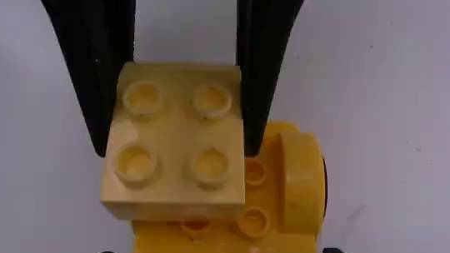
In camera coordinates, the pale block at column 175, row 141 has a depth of 7.7 cm.
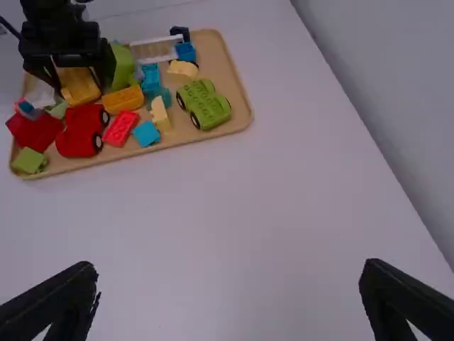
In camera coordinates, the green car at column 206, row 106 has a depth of 43.4 cm.
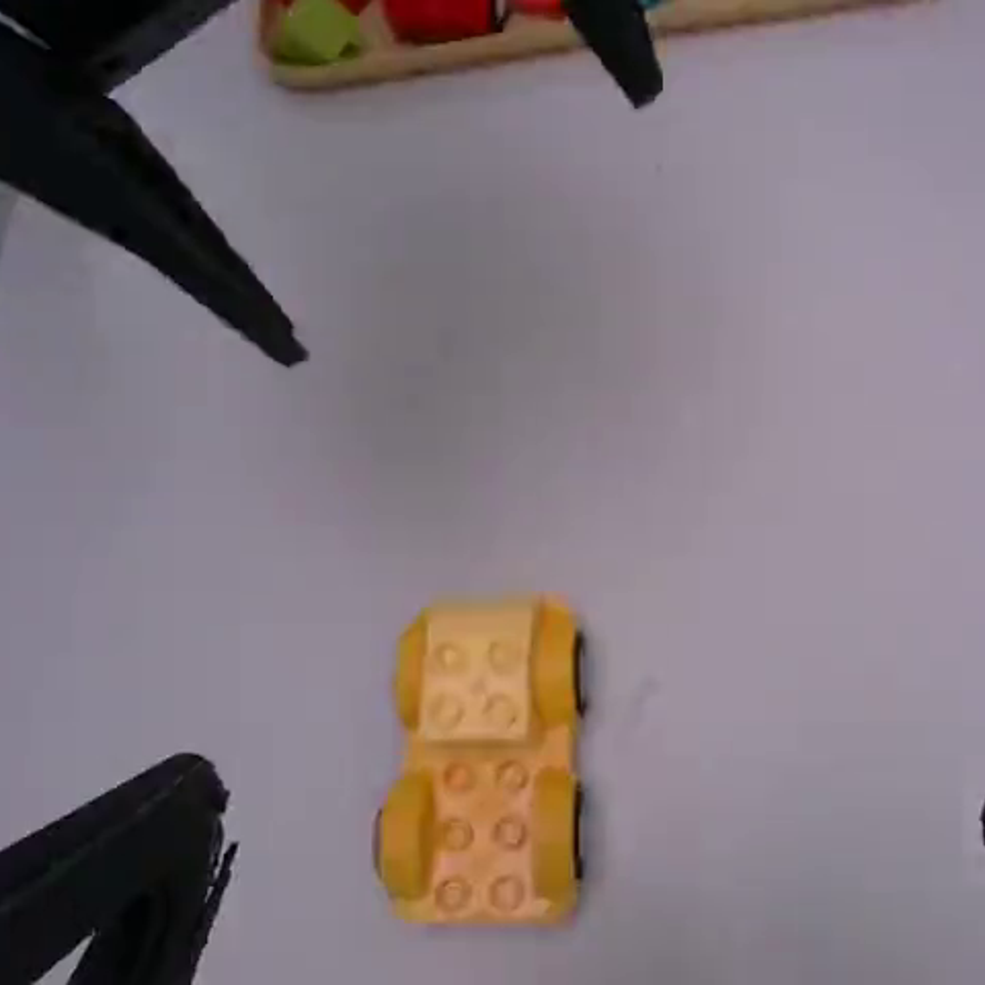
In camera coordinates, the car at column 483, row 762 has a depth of 23.8 cm.
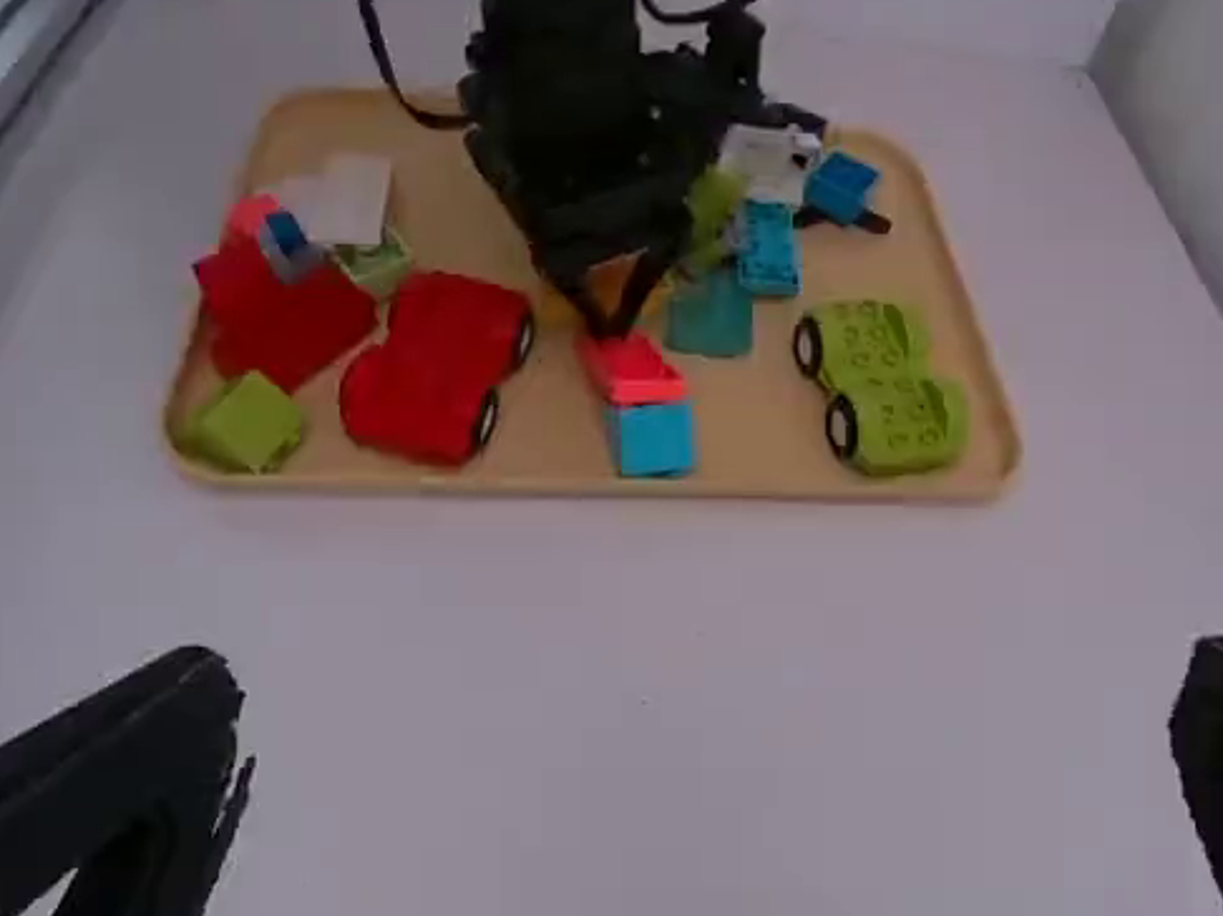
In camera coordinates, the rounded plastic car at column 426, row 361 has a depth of 42.0 cm.
